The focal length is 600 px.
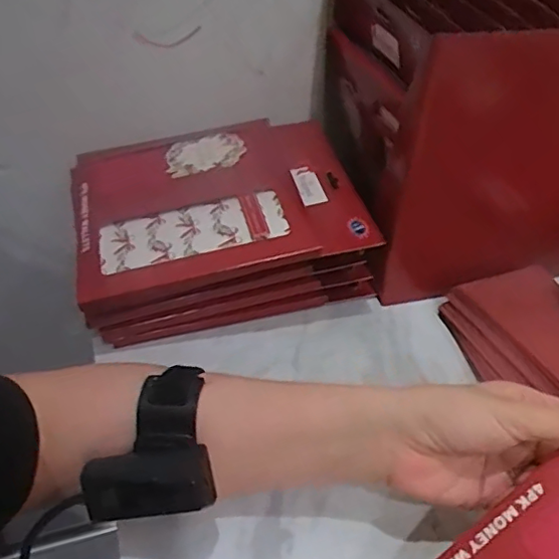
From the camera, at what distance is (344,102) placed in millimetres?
541

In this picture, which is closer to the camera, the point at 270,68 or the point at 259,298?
the point at 259,298

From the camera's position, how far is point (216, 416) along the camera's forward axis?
356mm

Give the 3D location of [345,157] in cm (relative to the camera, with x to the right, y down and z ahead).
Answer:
(5.9, -11.0, 53.7)

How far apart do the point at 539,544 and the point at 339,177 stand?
33.3cm

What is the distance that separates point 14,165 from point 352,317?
339 millimetres

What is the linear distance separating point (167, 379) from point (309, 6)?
15.74 inches

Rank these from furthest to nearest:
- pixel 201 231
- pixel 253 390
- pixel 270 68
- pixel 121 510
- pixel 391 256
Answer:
1. pixel 270 68
2. pixel 391 256
3. pixel 201 231
4. pixel 253 390
5. pixel 121 510

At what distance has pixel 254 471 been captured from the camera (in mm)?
348

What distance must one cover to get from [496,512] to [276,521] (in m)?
0.137

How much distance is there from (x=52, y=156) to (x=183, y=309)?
212 millimetres

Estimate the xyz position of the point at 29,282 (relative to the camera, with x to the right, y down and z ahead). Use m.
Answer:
(-0.267, 0.003, 0.636)

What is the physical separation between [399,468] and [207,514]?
0.424 ft

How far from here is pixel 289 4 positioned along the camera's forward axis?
574 mm

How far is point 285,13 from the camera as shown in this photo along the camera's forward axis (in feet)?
1.899

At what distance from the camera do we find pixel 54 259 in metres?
0.634

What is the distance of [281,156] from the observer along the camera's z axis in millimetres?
545

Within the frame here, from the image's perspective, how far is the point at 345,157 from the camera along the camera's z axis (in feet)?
1.760

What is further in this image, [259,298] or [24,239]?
[24,239]

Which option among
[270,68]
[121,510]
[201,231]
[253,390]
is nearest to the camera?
[121,510]

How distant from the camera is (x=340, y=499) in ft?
1.287

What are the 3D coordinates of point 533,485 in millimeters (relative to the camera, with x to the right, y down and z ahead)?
(134, 108, 314)

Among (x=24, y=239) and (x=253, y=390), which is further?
(x=24, y=239)
